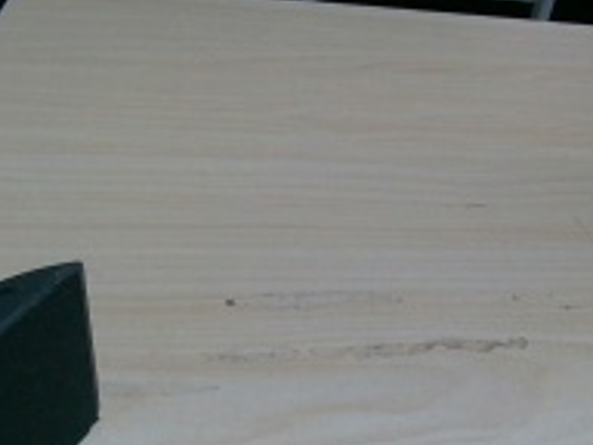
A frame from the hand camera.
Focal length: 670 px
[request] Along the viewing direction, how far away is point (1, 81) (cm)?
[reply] 35.6 centimetres
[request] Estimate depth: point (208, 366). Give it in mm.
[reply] 208 millimetres
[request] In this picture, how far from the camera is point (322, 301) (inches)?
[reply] 9.3 inches
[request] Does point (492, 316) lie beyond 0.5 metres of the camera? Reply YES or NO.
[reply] NO
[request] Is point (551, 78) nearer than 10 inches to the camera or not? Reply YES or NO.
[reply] NO
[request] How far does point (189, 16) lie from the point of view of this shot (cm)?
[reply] 45.4 centimetres
